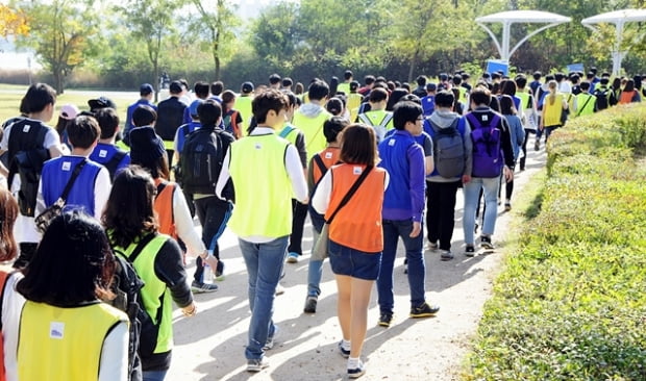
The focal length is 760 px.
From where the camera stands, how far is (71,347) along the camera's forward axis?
274 centimetres

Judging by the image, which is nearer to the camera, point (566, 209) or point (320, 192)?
point (320, 192)

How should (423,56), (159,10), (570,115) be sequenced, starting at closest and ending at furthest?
(570,115) < (159,10) < (423,56)

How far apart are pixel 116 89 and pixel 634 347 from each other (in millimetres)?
49824

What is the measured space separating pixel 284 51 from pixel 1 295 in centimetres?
4757

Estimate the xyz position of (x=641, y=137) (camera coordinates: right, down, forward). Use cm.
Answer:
(671, -111, 1605)

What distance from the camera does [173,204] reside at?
4723 millimetres

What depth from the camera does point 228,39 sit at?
3144 centimetres

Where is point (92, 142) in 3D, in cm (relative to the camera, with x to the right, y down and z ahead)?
(-164, -34, 541)

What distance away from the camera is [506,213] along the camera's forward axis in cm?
1152

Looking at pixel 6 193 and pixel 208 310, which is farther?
pixel 208 310

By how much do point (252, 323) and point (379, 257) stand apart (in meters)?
1.08

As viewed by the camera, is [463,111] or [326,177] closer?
[326,177]

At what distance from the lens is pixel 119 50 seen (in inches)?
2010

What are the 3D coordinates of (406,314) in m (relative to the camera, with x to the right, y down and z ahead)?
(0.78, 1.17, 7.12)

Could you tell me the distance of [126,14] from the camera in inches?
1193

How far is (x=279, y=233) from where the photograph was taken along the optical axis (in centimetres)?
560

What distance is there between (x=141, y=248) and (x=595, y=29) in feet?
77.5

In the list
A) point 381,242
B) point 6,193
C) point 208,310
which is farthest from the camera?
point 208,310

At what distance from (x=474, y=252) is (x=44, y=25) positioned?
34.4 m

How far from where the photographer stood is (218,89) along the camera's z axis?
42.0ft

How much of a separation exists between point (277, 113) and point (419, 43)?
96.1 ft

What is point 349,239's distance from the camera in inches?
217
